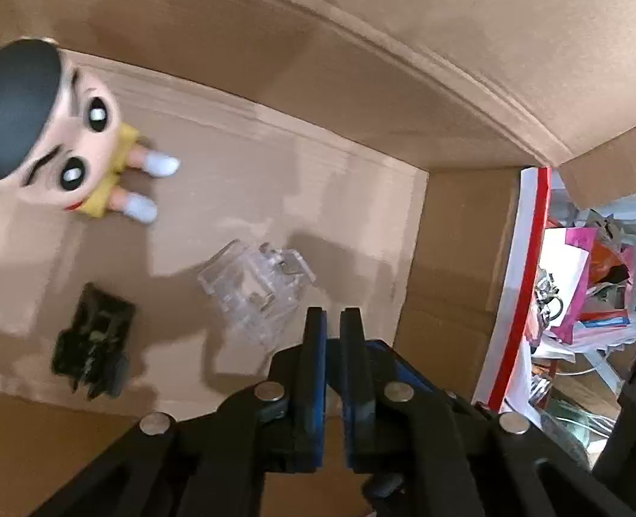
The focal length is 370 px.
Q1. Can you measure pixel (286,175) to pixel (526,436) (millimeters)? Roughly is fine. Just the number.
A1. 196

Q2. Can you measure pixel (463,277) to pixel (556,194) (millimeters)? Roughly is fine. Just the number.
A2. 118

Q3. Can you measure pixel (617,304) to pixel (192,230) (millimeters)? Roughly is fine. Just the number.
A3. 443

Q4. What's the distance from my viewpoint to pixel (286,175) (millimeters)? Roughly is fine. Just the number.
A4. 224

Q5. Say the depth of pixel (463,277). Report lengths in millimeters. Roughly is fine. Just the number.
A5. 238

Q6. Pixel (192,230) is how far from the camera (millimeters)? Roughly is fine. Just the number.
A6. 200

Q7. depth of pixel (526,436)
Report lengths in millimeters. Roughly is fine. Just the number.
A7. 62

